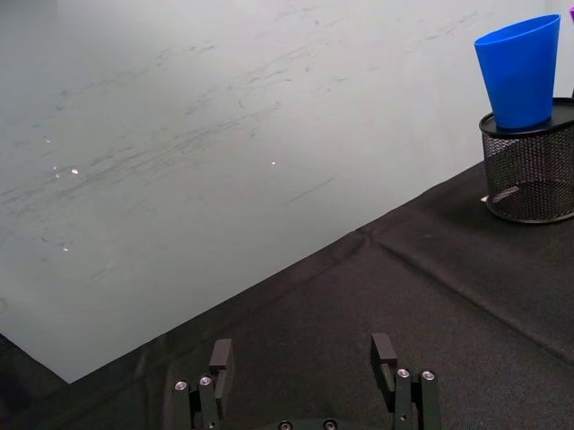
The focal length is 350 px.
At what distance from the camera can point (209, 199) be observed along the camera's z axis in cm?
68.3

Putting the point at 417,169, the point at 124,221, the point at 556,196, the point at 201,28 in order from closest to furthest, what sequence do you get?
the point at 556,196
the point at 201,28
the point at 124,221
the point at 417,169

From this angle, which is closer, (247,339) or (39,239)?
(247,339)

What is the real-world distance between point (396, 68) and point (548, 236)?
1.717 feet

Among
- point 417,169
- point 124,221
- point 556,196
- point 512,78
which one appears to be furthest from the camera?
point 417,169

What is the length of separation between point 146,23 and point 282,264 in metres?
0.522

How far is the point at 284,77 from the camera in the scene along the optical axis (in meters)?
0.663

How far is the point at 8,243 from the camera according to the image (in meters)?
0.588

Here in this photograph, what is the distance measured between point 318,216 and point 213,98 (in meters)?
0.329

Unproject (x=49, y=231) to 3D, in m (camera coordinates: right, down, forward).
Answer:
(-0.412, 0.038, 0.604)

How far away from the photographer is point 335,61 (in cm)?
68.6

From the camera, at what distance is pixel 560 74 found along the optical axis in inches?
35.90

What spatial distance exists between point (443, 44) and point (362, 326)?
2.282 ft

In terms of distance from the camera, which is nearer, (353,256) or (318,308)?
(318,308)

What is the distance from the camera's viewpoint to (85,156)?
589 mm

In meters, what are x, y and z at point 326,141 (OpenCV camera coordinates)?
(0.079, -0.140, 0.730)

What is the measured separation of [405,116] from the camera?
0.778 meters

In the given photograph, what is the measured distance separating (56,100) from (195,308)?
18.06 inches

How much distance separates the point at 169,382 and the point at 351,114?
0.588m

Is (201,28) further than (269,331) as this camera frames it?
Yes

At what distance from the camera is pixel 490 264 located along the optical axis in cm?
31.8

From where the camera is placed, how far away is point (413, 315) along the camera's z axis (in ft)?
0.987

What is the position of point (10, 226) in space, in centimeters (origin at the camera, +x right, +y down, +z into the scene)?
(-46.2, 2.7, 58.2)
